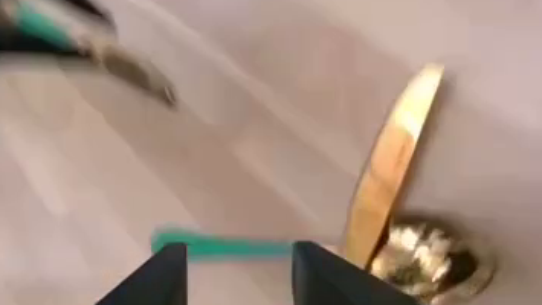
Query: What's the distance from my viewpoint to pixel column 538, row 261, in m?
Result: 0.219 m.
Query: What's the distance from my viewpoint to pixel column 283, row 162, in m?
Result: 0.286 m.
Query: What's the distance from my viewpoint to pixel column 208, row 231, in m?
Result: 0.308 m.
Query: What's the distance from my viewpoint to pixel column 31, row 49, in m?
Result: 0.251 m.
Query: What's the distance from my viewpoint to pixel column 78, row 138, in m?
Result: 0.389 m.
